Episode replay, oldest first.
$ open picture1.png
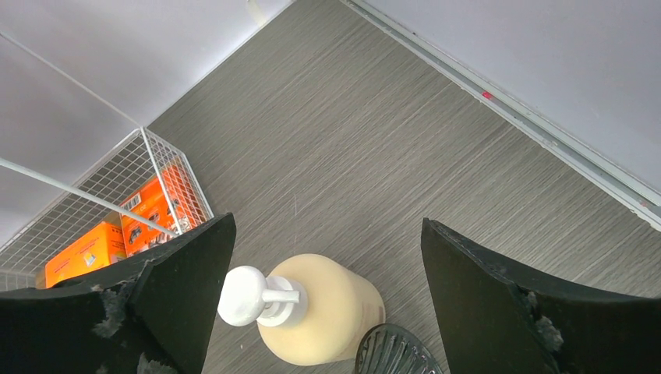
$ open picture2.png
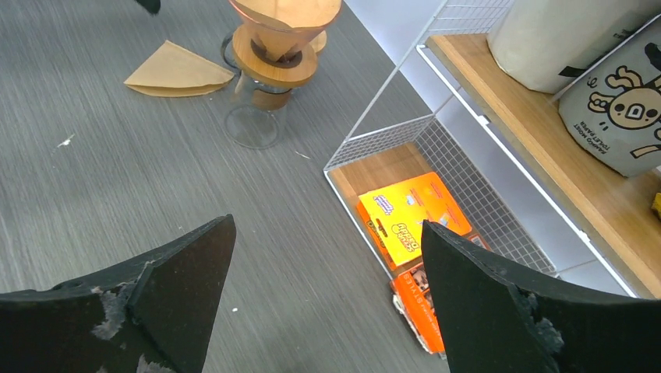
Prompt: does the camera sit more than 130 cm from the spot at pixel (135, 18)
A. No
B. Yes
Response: A

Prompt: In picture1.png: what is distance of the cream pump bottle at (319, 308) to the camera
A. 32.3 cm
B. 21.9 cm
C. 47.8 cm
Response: B

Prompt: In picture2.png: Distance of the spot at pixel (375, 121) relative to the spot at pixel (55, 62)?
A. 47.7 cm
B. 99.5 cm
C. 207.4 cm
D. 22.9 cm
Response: A

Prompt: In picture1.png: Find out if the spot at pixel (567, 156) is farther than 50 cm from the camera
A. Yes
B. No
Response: B

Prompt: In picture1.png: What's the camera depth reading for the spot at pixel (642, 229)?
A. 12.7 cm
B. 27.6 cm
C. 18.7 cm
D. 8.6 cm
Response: B

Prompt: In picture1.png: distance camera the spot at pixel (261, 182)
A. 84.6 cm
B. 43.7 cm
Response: B

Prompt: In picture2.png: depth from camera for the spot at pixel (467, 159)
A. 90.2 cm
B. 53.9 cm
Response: B

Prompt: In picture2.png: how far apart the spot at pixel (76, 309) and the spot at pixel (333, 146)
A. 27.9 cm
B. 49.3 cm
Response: B

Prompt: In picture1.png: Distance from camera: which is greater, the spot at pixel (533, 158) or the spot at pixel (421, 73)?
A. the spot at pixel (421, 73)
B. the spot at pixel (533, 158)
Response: A

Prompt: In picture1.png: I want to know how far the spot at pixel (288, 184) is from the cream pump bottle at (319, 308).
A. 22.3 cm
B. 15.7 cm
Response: A

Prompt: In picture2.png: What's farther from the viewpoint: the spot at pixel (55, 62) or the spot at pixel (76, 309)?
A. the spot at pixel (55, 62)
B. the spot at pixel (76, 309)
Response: A

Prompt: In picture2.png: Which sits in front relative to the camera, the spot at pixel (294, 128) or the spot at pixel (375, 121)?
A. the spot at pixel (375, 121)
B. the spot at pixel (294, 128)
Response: B

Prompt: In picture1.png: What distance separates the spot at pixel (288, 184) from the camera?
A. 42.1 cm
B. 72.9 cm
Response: A

